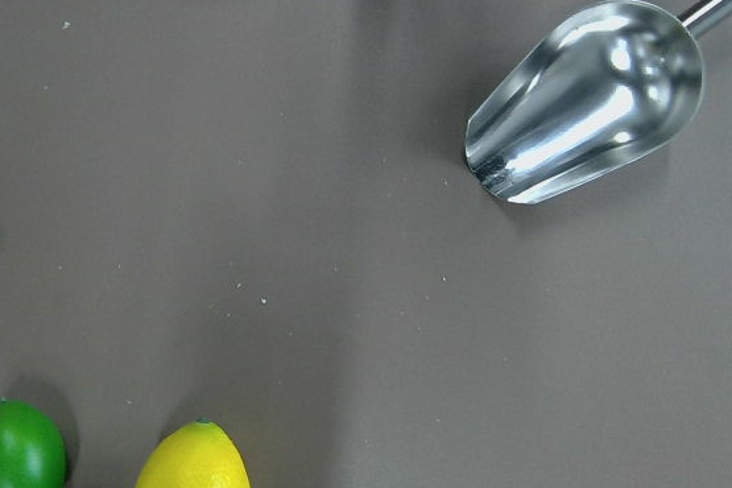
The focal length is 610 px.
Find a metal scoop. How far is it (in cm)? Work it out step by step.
Location: (604, 91)
Edge pixels: (584, 9), (654, 149)
Apparent span = sqrt((654 - 584)**2 + (149 - 9)**2) = 157 px
Physical span ~ 9.7 cm
Depth = focal length * physical span / apparent span = 610 * 9.7 / 157 = 37.7 cm
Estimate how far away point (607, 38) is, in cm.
38.2
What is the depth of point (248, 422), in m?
0.39
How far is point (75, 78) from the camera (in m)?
0.44
